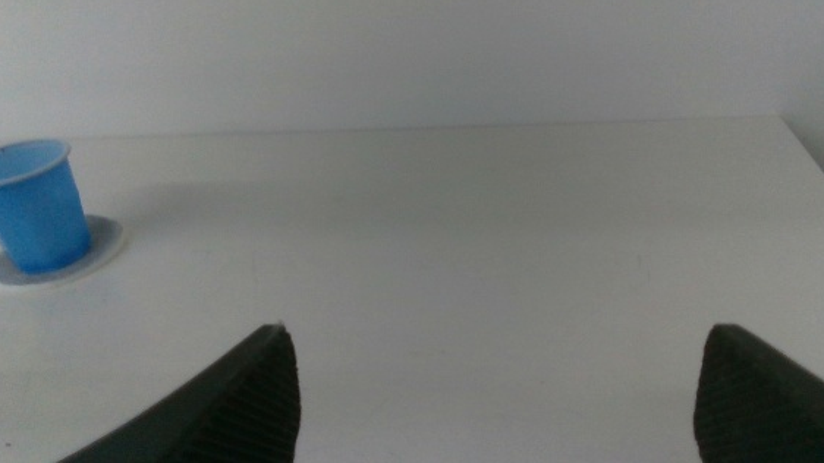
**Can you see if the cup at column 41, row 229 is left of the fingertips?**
Yep.

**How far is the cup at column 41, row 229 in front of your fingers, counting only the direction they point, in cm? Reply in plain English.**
31.0 cm.

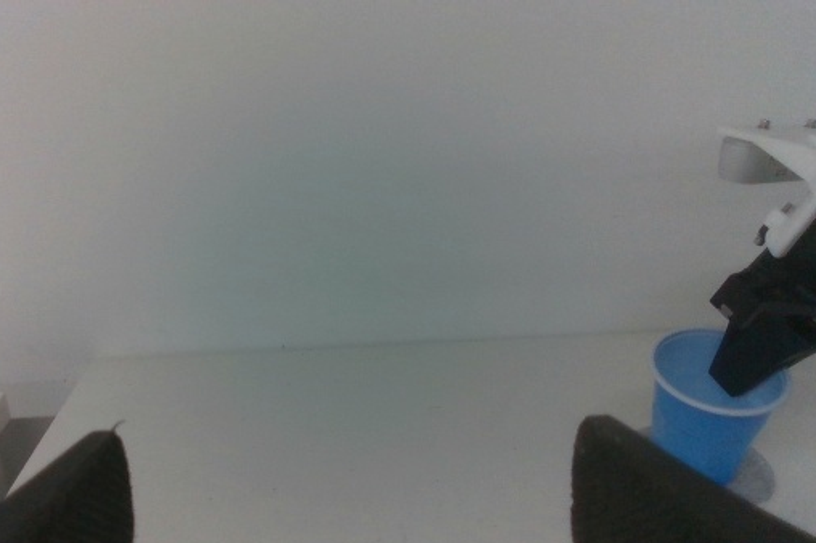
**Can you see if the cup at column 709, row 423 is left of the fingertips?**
Nope.

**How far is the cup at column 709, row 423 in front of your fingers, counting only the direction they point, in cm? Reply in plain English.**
24.5 cm.

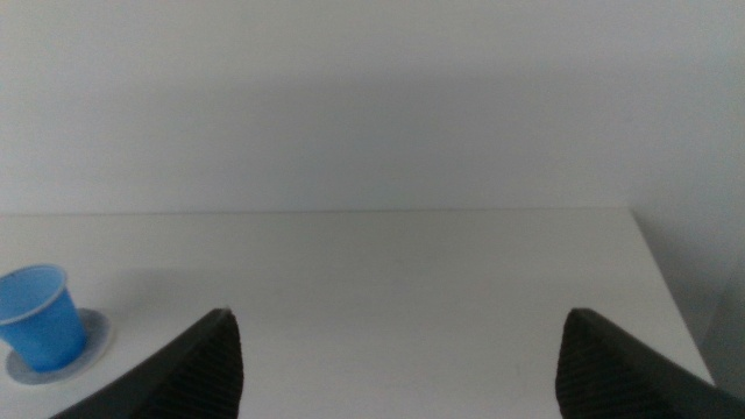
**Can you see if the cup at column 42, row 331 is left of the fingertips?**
Yep.

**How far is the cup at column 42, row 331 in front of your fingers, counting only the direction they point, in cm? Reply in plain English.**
27.6 cm.

